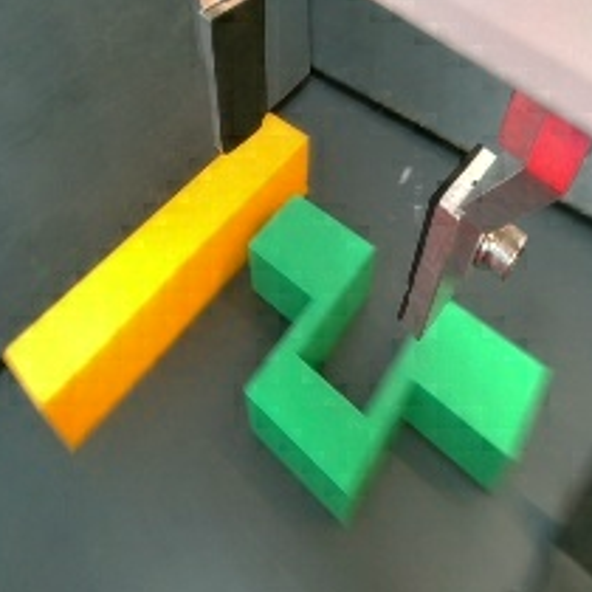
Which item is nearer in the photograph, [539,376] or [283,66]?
[539,376]

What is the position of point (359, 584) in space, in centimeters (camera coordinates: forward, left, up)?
(19.8, -2.9, -9.8)

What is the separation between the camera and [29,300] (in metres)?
0.260

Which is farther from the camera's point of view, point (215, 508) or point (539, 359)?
point (539, 359)

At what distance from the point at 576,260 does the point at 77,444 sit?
12.43 inches

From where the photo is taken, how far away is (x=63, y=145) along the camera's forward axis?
27.4 cm

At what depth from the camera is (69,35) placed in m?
0.278

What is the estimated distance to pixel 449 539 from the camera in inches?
8.15

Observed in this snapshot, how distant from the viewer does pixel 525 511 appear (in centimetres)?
21.3

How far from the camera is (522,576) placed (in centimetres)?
19.8

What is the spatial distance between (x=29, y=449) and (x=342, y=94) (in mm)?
310

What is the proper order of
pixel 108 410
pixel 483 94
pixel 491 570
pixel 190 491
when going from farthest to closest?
pixel 483 94 → pixel 108 410 → pixel 190 491 → pixel 491 570

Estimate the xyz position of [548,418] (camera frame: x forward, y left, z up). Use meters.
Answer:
(0.236, -0.135, -0.049)

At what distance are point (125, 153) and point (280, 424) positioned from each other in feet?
0.602

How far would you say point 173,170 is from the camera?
0.315 m

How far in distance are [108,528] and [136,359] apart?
6.7cm

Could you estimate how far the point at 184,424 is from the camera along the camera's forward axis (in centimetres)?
23.9

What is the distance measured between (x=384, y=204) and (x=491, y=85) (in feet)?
0.323

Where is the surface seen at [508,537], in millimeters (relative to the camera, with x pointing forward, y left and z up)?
(207, -100, -85)

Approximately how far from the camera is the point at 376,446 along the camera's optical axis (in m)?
0.204

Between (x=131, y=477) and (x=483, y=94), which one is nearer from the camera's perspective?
(x=131, y=477)

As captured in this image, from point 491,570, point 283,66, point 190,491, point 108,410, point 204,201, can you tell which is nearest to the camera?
point 491,570

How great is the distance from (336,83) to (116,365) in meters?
0.271
